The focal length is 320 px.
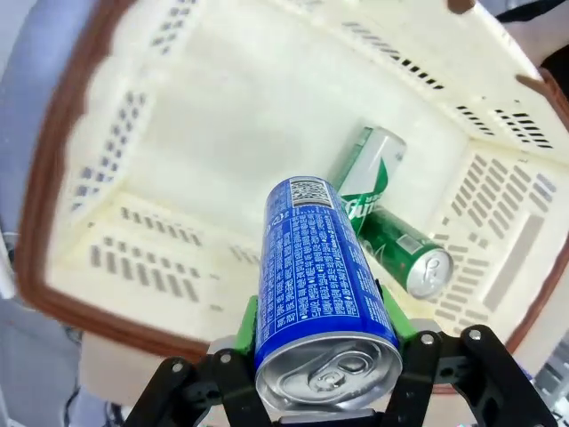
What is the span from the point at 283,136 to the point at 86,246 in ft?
0.714

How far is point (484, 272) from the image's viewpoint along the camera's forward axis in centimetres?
29.8

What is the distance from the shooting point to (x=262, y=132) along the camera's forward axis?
317mm

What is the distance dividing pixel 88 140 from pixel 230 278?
0.144 m

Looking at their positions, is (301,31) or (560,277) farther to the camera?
(301,31)

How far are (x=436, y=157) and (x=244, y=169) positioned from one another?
9.34 inches

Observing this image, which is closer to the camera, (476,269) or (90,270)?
(90,270)

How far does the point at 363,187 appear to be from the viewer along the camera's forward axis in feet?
1.016

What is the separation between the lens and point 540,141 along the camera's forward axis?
22.8cm

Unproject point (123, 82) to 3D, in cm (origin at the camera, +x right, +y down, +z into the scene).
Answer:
(-9.8, -8.6, 15.8)

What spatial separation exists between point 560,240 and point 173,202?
385mm

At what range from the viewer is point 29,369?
1.182 m

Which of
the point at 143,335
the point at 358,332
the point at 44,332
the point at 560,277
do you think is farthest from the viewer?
the point at 44,332

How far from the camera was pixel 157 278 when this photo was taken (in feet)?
0.643

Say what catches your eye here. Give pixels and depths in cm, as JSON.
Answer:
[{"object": "blue Pocari Sweat can", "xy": [316, 267], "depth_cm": 11.9}]

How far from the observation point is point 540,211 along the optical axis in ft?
0.827

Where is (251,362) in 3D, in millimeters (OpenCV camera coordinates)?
(-13, 45, 101)

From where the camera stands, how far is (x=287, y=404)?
4.02 inches
